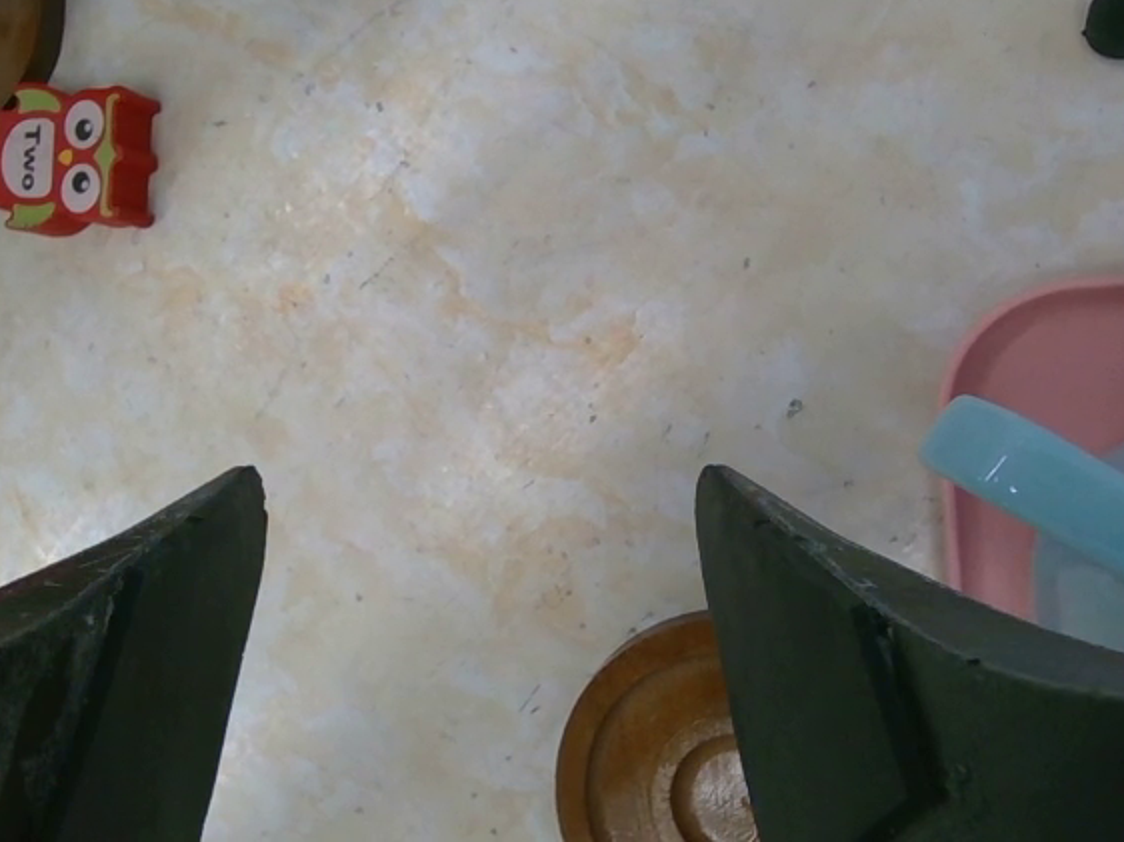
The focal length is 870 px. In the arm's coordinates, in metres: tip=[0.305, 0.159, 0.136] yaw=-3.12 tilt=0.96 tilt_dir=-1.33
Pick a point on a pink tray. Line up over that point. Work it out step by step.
Pink tray: pixel (1117, 357)
Going straight down, the gripper lands at: (605, 457)
Gap right in the picture ≈ 0.136 m
Gap up in the picture ≈ 0.029 m
Picture right, in the arm's axes = (cos(yaw), sin(yaw)) = (cos(-3.12), sin(-3.12)) = (-1.000, -0.022)
Picture up, in the arm's axes = (-sin(yaw), cos(yaw)) = (0.022, -1.000)
Move = gap right × picture right + gap up × picture up = 0.136 × (-1.000, -0.022) + 0.029 × (0.022, -1.000) = (-0.135, -0.032) m
Target = tip + move = (0.305, 0.159) + (-0.135, -0.032) = (0.170, 0.127) m
Length of the move = √((-0.135)² + (-0.032)²) = 0.139 m
Lined up already (within 0.02 m)? 0.139 ≥ 0.02, so no
